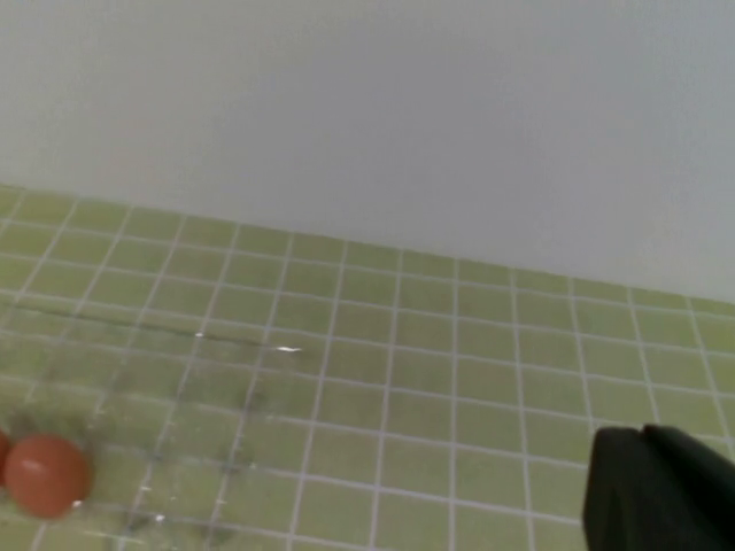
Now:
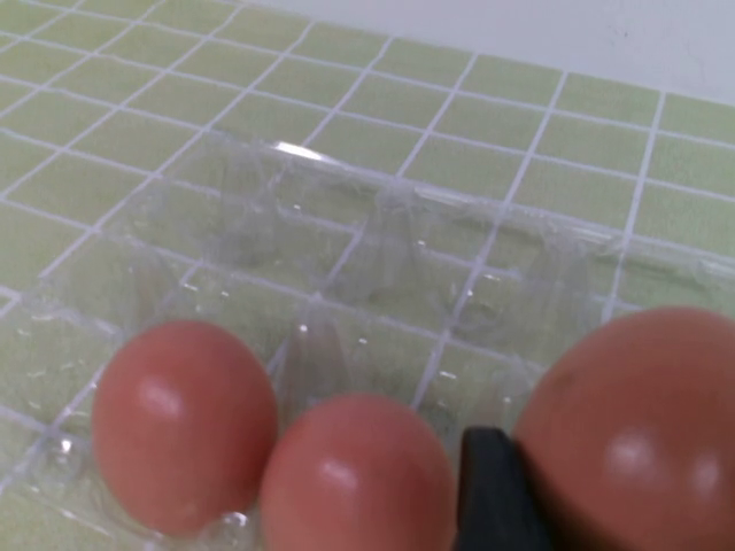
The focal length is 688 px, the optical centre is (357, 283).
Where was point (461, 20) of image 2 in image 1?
[117, 178]
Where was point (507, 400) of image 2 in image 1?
[129, 407]
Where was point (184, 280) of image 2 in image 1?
out of view
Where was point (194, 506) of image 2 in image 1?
out of view
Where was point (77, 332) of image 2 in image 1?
out of view
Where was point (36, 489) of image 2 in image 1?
out of view
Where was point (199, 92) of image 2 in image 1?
out of view
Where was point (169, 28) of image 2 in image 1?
out of view
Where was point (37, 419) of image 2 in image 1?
out of view
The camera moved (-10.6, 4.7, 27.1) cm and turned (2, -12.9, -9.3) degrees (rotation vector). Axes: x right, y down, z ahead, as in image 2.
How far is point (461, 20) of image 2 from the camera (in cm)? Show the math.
In image 1: (117, 178)
Lens distortion: small
Without the rotation = (117, 178) rotated by (-2, 12.9, 9.3) degrees = (298, 184)
Shift in y = 184 − 20 = 164 px
Pixels from centre = 184 − 283 = -99 px
Depth = (focal length × move down − pixels from centre × move ahead) / shift = (688 × 4.7 − (-99) × 27.1) / 164 = (3233.6 − (-2682.9)) / 164 = 5916.5 / 164 = 36.1 cm
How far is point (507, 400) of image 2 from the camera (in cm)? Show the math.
In image 1: (129, 407)
Lens distortion: small
Without the rotation = (129, 407) rotated by (-2, 12.9, 9.3) degrees = (272, 400)
Shift in x = 272 − 507 = -235 px
Pixels from centre = 272 − 357 = -85 px
Depth = (focal length × move right − pixels from centre × move ahead) / shift = (688 × (-10.6) − (-85) × 27.1) / (-235) = (-7292.8 − (-2303.5)) / (-235) = -4989.3 / (-235) = 21.2 cm
